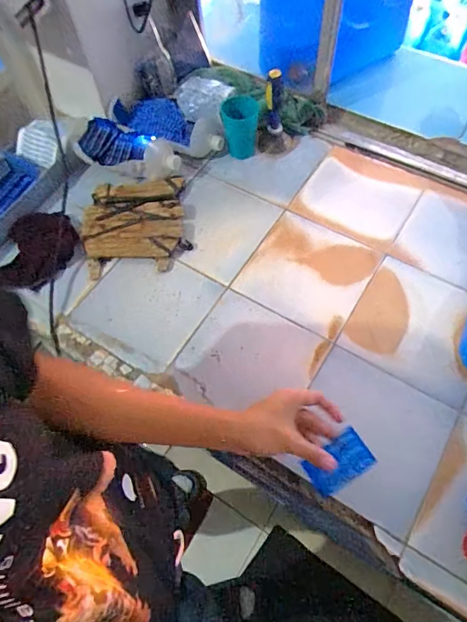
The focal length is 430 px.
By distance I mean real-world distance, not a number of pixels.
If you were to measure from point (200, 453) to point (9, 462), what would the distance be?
1381mm

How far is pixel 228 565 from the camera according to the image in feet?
4.651

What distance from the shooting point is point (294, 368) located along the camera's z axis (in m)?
0.679

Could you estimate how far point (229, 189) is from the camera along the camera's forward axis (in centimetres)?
89.1

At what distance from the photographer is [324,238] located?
809mm

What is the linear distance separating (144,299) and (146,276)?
0.159 ft

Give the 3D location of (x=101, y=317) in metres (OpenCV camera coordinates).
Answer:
(-0.229, 0.012, 0.750)

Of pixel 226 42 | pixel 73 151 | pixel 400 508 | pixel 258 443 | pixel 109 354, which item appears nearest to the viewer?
pixel 258 443

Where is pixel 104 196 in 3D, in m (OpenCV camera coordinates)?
(-0.262, -0.232, 0.882)

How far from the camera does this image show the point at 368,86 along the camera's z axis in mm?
1069

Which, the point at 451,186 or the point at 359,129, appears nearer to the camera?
the point at 451,186

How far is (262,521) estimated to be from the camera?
1504 mm

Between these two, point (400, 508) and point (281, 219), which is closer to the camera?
point (400, 508)

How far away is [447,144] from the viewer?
90.6cm

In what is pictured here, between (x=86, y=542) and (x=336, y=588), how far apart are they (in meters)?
1.301

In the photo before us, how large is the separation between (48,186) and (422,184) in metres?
0.759

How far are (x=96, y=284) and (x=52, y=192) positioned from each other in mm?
259

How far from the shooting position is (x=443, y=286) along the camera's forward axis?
2.415ft

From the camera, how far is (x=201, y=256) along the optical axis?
2.686 ft

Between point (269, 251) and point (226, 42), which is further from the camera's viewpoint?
point (226, 42)

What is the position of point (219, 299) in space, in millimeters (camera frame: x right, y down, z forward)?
(-25, -20, 754)

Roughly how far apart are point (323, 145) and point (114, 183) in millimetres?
459

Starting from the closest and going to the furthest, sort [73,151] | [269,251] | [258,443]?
[258,443] < [269,251] < [73,151]
